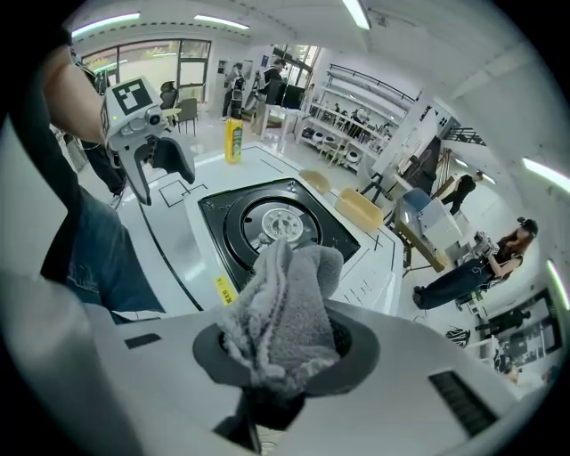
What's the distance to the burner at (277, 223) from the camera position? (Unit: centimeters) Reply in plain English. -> The distance between the lens and the burner at (277, 223) is 22.0 centimeters.
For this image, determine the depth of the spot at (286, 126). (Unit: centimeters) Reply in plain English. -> The distance between the lens and the spot at (286, 126) is 228.7 centimeters.
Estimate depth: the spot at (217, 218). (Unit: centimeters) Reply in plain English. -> Seen from the camera, the spot at (217, 218) lies at a depth of 19.4 centimeters.
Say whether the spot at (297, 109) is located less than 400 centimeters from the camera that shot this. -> yes
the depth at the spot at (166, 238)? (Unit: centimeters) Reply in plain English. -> From where the picture was taken, the spot at (166, 238) is about 23.0 centimeters away.
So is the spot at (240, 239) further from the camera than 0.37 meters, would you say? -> no
